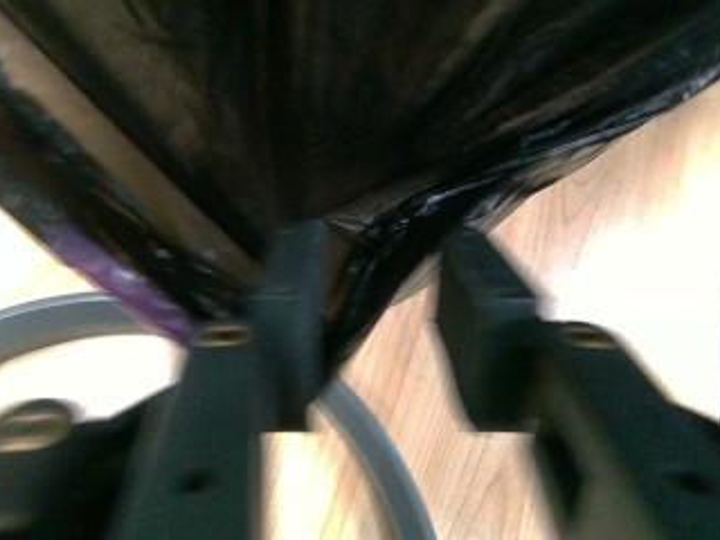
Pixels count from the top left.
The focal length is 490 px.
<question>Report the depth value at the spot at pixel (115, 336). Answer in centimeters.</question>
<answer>I'd say 21.2 centimeters.</answer>
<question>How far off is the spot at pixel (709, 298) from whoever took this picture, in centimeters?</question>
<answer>It's 27.2 centimeters away.</answer>
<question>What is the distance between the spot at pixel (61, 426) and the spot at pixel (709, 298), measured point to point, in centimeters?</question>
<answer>It's about 31.3 centimeters.</answer>
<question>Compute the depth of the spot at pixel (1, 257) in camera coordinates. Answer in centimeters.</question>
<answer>The spot at pixel (1, 257) sits about 21.7 centimeters away.</answer>
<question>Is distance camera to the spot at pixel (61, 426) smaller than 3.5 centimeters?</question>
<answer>no</answer>
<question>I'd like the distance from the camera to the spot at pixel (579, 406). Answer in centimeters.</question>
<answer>6.4 centimeters or so.</answer>
